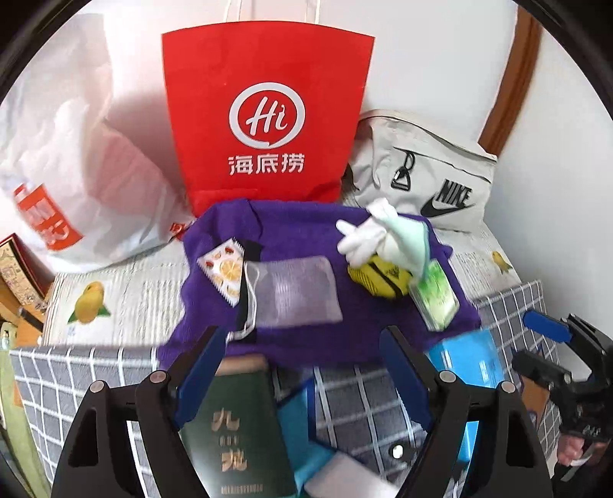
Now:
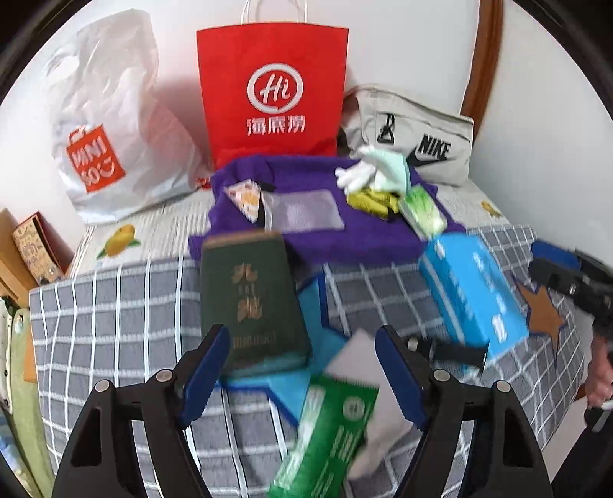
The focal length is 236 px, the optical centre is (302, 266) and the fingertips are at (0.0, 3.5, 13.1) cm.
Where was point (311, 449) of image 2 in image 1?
out of view
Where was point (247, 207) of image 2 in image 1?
[226, 285]
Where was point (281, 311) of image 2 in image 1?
[266, 460]
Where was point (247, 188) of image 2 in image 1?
[228, 253]
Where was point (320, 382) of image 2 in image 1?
out of view
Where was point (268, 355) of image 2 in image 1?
out of view
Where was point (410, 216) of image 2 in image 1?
[420, 302]
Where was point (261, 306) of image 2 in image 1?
[245, 459]
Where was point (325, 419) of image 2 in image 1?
out of view
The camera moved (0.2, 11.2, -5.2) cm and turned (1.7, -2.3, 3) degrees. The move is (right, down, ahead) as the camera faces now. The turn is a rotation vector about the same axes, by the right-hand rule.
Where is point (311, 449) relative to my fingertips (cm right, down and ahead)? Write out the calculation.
Match in image 1: out of view, so can't triangulate
Estimated depth ~ 14.4 cm
Right of the camera ~ 0.7 cm
Down from the camera ~ 14.4 cm
From the fingertips = (right, down, depth) - fingertips = (0.7, 14.4, 14.4) - (0.0, 3.5, 13.1) = (0.7, 10.9, 1.3) cm
Between the fingers? no
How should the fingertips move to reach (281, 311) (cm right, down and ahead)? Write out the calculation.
Match in image 1: (266, 460)
Lens distortion: too large to triangulate
Estimated depth ~ 17.1 cm
Right of the camera = (x - centre x) * depth / focal length = (281 - 302) * 17.1 / 236 = -1.5 cm
Down from the camera = (y - centre y) * depth / focal length = (311 - 266) * 17.1 / 236 = 3.3 cm
From the fingertips = (right, down, depth) - fingertips = (-1.5, 3.3, 17.1) - (0.0, 3.5, 13.1) = (-1.5, -0.2, 4.0) cm
Between the fingers? no
